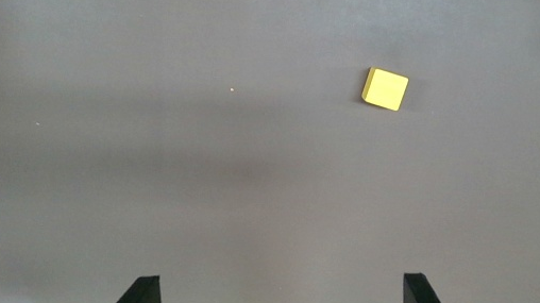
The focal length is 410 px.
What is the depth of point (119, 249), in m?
0.696
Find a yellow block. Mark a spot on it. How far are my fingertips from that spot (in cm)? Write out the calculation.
Where the fingertips would meet: at (282, 282), depth ≈ 16.4 cm
Yellow block: at (386, 87), depth ≈ 58.2 cm
Ahead = object depth − fingertip depth = 58.2 − 16.4 = 41.8 cm
Right of the fingertips ≈ 11.9 cm
Down from the fingertips ≈ -12.3 cm
Straight-line distance = √(ahead² + right² + down²) = √(41.8² + 11.9² + (-12.3)²) = 45.2 cm
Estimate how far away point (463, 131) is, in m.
0.642
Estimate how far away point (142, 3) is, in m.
0.608
